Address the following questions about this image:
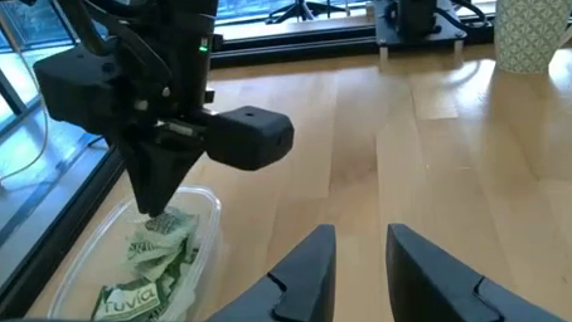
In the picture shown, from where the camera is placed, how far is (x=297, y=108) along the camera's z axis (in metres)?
0.519

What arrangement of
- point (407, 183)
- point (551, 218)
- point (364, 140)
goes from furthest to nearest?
point (364, 140) > point (407, 183) > point (551, 218)

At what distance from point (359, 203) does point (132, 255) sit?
0.196 metres

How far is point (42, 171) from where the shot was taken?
2.042m

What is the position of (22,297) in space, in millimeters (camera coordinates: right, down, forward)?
(-218, 114, 345)

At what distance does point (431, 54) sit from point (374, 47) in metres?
0.083

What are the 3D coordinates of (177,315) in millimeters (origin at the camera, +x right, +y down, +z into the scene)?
(-75, 107, 284)

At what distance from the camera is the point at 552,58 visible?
49.0cm

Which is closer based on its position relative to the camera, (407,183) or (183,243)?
(183,243)

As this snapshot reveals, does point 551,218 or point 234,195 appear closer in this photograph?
point 551,218

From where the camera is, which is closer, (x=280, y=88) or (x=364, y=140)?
(x=364, y=140)

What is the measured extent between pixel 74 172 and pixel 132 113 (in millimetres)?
1964

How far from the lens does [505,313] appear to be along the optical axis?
0.058 m

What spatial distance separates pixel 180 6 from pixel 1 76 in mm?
2723

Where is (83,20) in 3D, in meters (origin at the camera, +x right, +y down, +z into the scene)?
(-0.105, -0.073, 0.220)

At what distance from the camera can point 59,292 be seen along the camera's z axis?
1.065 ft

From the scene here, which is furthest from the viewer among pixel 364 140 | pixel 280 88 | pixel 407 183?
pixel 280 88

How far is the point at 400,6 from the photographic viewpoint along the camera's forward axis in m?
0.565

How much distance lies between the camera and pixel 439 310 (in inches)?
2.53

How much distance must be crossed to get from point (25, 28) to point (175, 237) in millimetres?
3451

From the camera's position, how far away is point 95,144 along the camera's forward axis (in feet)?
7.154

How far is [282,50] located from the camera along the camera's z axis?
629 mm

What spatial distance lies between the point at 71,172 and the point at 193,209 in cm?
189.6
